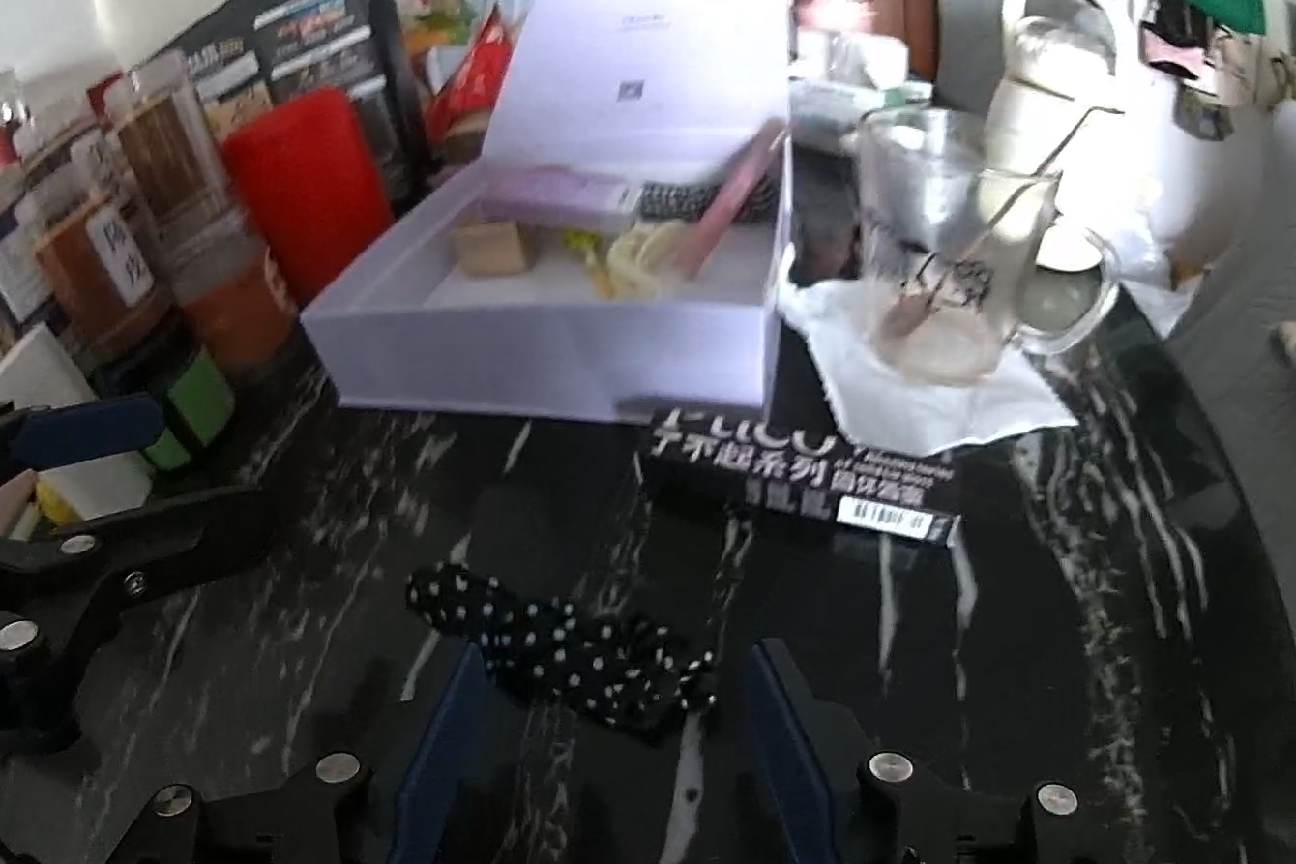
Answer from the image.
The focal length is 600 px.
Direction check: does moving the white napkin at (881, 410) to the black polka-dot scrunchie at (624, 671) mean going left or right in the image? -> left
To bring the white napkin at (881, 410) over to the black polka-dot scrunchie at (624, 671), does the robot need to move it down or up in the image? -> down
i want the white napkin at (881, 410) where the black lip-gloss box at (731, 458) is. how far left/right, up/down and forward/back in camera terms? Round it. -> left: 7 centimeters; down: 2 centimeters; back: 2 centimeters
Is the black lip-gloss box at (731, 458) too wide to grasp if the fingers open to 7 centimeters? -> no
